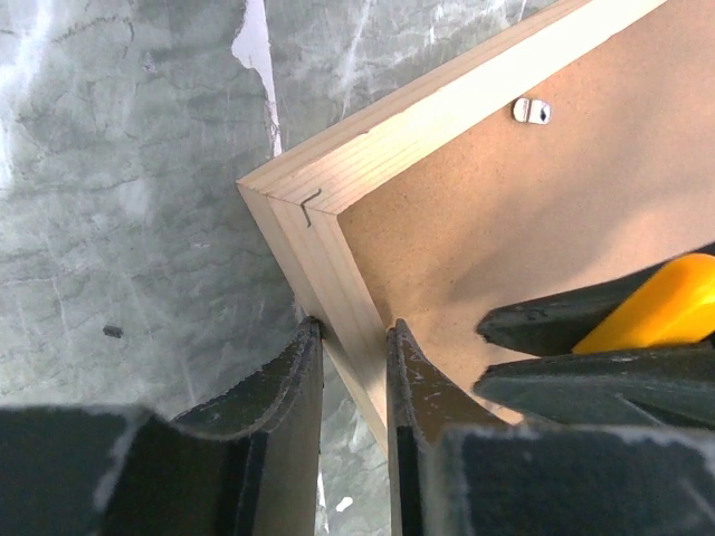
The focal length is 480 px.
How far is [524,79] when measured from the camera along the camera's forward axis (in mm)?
146

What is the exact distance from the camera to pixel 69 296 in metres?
0.115

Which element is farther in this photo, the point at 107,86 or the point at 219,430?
the point at 107,86

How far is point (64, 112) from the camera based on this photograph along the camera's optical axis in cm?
10.5

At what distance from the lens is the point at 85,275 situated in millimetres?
116

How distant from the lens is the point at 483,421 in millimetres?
74

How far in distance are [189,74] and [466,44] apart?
0.295ft

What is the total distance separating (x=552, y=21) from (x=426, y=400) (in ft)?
0.430

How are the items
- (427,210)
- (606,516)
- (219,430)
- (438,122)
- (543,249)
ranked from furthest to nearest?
(543,249)
(427,210)
(438,122)
(219,430)
(606,516)

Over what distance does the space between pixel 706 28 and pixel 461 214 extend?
0.162 m

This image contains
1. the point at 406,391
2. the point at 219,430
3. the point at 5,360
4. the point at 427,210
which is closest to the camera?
the point at 219,430

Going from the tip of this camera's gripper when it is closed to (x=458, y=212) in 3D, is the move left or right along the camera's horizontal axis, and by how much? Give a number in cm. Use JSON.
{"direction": "right", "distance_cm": 3.4}

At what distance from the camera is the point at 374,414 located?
0.522 ft

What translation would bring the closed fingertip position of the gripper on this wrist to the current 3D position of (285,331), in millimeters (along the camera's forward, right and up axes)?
(0, -23, -1)

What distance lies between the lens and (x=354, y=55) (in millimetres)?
137

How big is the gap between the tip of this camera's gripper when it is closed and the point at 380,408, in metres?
0.029

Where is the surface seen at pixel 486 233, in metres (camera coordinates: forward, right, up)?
(0.173, 0.047, 0.012)

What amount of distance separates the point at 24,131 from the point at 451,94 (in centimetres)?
10.3

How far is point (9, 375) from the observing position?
0.113 metres

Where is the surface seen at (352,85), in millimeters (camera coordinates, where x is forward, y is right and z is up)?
(139, -1, 52)

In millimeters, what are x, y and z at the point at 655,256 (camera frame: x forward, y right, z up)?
(249, 159, 6)

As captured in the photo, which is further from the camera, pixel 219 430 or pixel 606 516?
pixel 219 430

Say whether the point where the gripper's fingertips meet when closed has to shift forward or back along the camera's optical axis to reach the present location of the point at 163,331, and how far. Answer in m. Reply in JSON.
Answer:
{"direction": "back", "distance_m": 0.020}

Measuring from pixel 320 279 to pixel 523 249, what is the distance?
95mm

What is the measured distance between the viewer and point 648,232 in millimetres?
238

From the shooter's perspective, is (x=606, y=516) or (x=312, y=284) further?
(x=312, y=284)

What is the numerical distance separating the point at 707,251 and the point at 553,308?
0.144 ft
